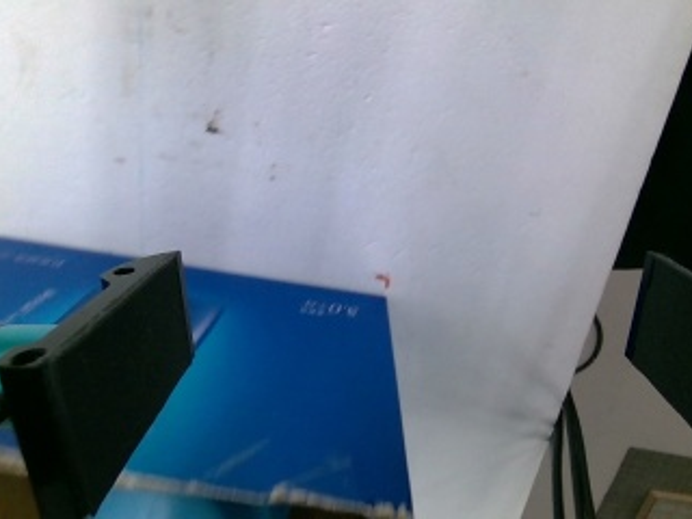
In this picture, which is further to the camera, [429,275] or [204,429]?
[429,275]

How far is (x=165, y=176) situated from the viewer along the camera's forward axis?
0.941 feet

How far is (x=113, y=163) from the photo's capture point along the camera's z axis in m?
0.284

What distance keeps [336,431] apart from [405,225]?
14.8 centimetres

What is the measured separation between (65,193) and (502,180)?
0.874ft

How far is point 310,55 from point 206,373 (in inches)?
6.97

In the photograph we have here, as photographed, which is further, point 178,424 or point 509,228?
point 509,228

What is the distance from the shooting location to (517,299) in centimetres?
31.2

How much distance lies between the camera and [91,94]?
0.888ft

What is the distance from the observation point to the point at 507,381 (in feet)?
1.095

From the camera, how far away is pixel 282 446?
0.570 feet

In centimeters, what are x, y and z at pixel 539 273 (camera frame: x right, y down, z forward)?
(12.8, 0.9, 30.5)

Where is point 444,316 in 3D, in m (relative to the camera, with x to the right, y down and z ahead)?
(0.067, 0.039, 0.316)

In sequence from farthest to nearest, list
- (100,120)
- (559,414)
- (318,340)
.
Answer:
1. (559,414)
2. (100,120)
3. (318,340)

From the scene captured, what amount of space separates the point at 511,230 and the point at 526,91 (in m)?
0.084

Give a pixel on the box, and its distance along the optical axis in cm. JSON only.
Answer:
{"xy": [267, 379], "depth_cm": 21.0}

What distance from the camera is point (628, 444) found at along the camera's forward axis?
3.686 feet

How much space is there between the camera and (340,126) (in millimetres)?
275
